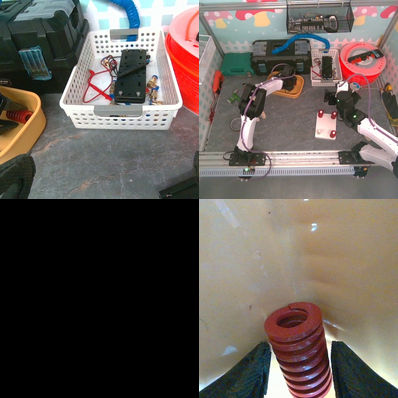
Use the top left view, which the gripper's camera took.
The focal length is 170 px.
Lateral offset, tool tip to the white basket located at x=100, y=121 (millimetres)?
17 mm to the left
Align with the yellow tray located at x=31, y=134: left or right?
left
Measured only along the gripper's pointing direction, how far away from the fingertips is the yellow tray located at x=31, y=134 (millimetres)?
about 176 mm
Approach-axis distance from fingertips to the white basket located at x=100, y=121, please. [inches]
about 7.8 in
